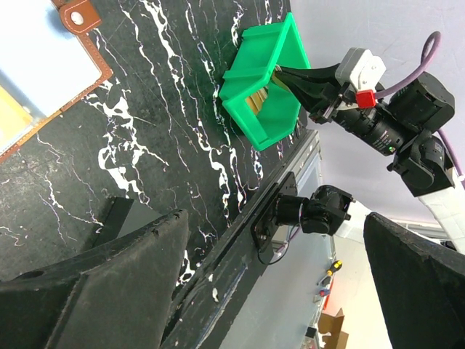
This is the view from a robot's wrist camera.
The gripper's remaining advance to be level with the card holder located at (1, 110) is 9.3 centimeters.
To bring the tool in line with the card holder located at (1, 110), nudge it left.
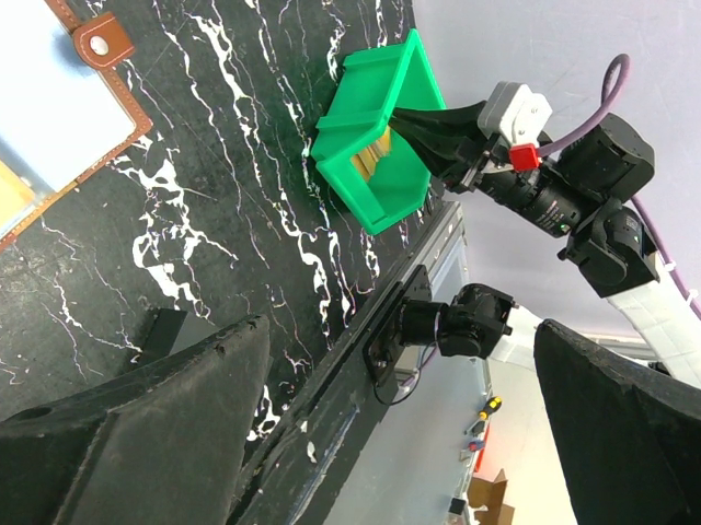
The gripper's remaining advance to be level with the green bin located at (387, 81) is 36.0 centimeters.
To bring the tool in line with the card holder located at (10, 164), nudge it left.
